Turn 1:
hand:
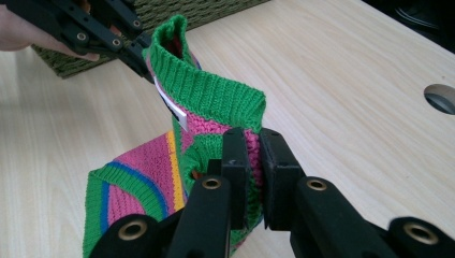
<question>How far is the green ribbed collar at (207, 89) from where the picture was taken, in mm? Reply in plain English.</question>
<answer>Close to 127 millimetres.</answer>
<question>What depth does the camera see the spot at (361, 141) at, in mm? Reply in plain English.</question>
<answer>That's 261 millimetres.</answer>
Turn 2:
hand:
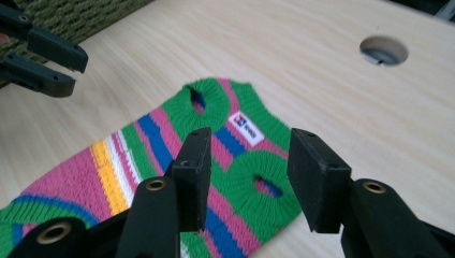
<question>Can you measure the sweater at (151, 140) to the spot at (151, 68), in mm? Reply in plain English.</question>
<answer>roughly 105 millimetres</answer>
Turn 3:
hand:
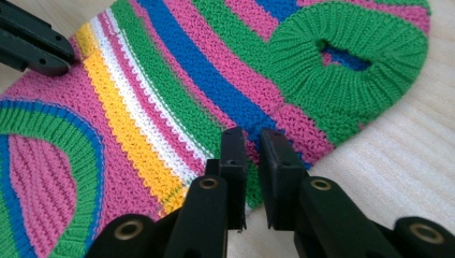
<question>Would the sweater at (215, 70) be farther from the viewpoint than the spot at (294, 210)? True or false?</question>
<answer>true</answer>
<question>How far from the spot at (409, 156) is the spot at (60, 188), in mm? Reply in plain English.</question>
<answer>Roughly 166 millimetres.</answer>
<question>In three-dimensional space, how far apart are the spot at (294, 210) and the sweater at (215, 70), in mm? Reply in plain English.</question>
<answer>It's about 70 millimetres.</answer>
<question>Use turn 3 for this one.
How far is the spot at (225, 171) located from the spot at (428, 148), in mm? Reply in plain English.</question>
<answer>Estimated: 89 millimetres.</answer>
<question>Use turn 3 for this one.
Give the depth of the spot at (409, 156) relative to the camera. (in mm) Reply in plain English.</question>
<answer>Looks like 98 millimetres.</answer>
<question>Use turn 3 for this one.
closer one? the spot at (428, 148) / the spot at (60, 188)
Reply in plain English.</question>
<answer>The spot at (428, 148) is closest.</answer>
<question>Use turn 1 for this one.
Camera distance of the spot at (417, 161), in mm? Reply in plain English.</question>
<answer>The spot at (417, 161) sits about 245 millimetres away.</answer>
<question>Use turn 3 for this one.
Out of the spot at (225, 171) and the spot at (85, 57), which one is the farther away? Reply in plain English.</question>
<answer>Looks like the spot at (85, 57).</answer>
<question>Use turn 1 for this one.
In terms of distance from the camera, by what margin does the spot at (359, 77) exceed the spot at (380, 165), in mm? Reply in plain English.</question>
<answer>64 millimetres behind.</answer>
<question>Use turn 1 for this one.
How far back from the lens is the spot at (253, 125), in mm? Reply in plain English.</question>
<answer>114 millimetres.</answer>
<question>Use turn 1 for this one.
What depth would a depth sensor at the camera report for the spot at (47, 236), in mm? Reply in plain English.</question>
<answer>I'd estimate 223 millimetres.</answer>
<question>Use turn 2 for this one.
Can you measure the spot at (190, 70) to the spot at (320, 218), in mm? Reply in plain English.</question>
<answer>Just about 230 millimetres.</answer>
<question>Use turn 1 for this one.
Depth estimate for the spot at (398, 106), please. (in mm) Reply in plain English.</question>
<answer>Approximately 282 millimetres.</answer>
